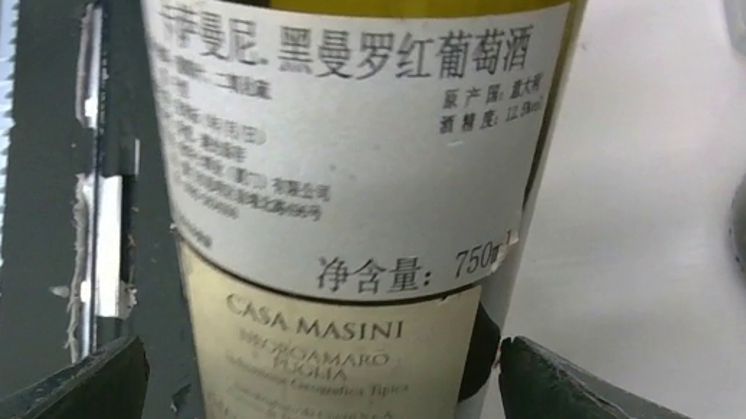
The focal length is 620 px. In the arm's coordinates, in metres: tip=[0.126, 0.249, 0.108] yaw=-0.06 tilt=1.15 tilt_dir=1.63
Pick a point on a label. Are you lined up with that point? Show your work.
Label: at (339, 291)
Going straight down, the gripper lands at: (320, 348)
Error right in the image ~ 0.017 m
Error up in the image ~ 0.001 m
Image right, in the arm's axes = (cos(yaw), sin(yaw)) = (cos(-0.06), sin(-0.06)) = (0.998, -0.060)
Image up, in the arm's axes = (-sin(yaw), cos(yaw)) = (0.060, 0.998)
Move = error right * image right + error up * image up = 0.017 * (0.998, -0.060) + 0.001 * (0.060, 0.998) = (0.017, 0.000) m
Goal = tip + move = (0.126, 0.249) + (0.017, 0.000) = (0.143, 0.249) m
Distance to move = sqrt(0.017**2 + 0.000**2) = 0.017 m
Lined up (within 0.02 m)? 0.017 < 0.02, so yes
